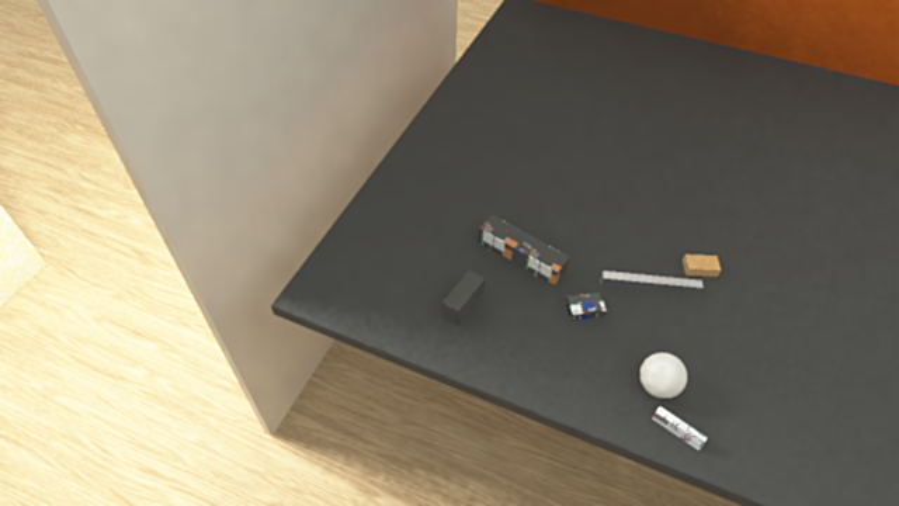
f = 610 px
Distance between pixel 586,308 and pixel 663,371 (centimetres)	17.0
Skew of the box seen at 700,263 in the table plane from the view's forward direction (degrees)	88
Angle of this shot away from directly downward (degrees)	39
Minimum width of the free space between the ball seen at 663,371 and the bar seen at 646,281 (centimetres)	15.3
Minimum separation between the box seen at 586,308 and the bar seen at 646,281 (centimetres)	3.2
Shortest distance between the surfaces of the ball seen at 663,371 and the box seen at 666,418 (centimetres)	1.5
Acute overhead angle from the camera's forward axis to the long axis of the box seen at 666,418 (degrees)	51
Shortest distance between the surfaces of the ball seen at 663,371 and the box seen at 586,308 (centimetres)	10.9
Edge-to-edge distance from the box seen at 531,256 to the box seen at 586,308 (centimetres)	3.7
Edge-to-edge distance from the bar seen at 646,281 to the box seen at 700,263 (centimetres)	2.6
